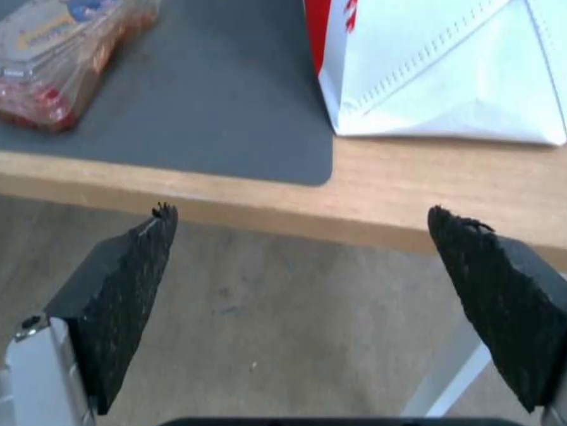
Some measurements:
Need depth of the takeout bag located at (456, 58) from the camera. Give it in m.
0.220
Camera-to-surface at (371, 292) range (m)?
1.032
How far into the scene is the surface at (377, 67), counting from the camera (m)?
0.233
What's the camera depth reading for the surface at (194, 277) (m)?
1.038
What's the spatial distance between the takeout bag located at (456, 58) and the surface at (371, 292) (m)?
0.877
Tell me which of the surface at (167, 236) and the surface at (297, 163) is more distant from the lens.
surface at (297, 163)
